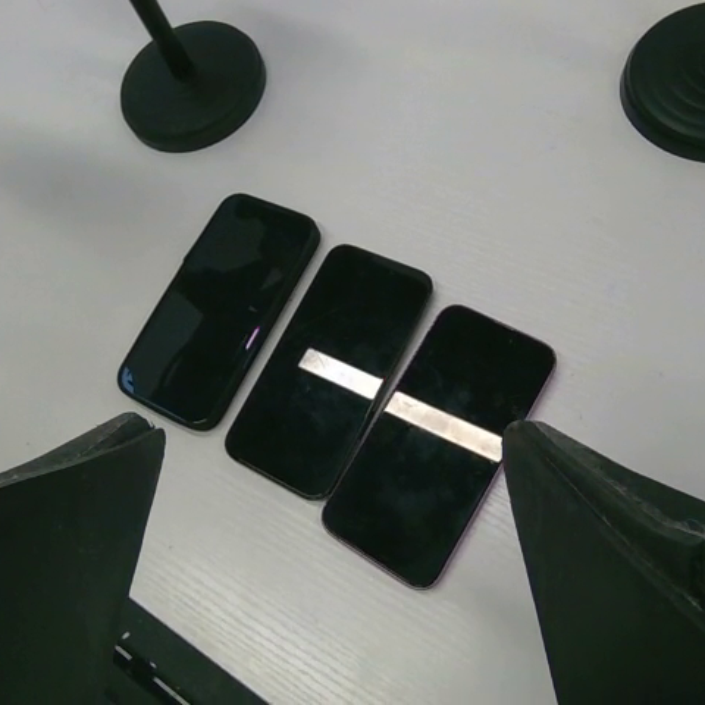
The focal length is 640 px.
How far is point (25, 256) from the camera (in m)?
0.456
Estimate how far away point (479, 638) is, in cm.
30.8
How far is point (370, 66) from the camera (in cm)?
44.9
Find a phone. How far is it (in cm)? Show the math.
Position in the image: (218, 309)
Edges: (159, 412), (275, 205)
Size in the image = sqrt((275 - 159)^2 + (412 - 205)^2) = 237 px
Physical size: about 15.0 cm
Distance from the camera = focal length * physical size / size in the image = 640 * 15.0 / 237 = 40.5 cm
